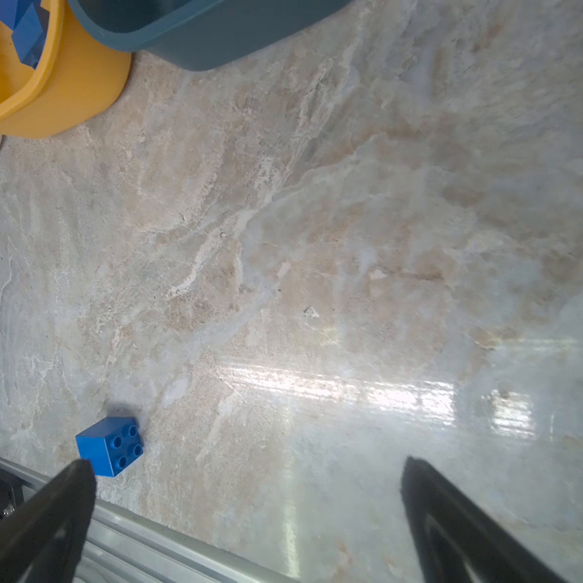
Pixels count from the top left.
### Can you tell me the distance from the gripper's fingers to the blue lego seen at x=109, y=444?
Roughly 0.207 m.

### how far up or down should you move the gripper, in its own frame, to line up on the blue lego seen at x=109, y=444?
Down: 0.130 m.

